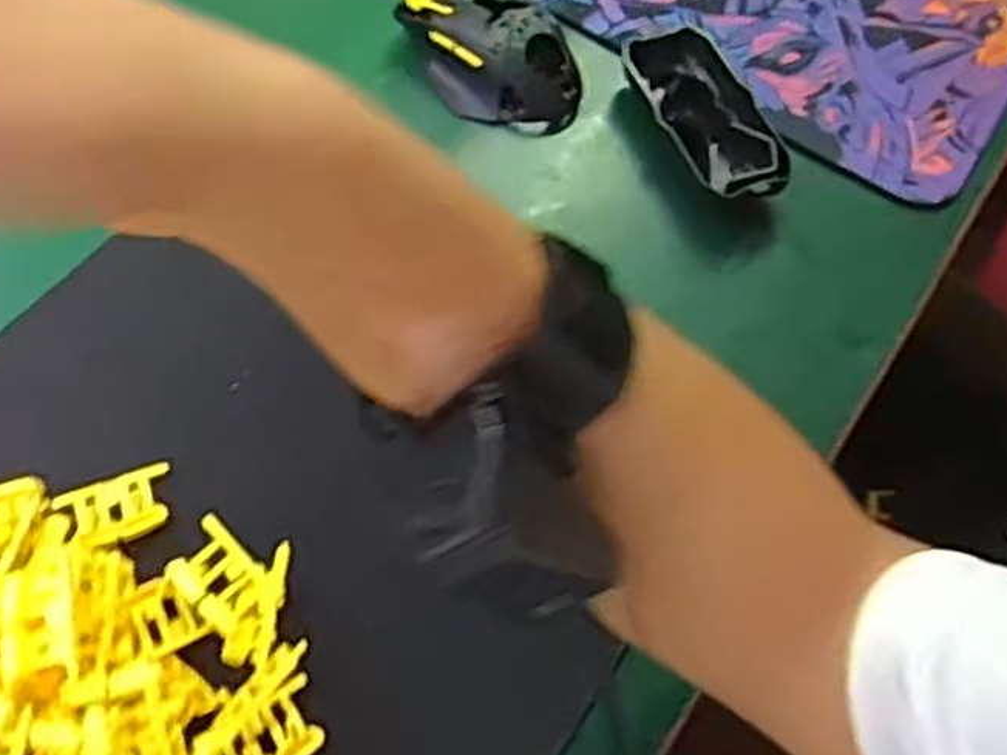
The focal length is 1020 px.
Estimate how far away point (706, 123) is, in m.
0.527
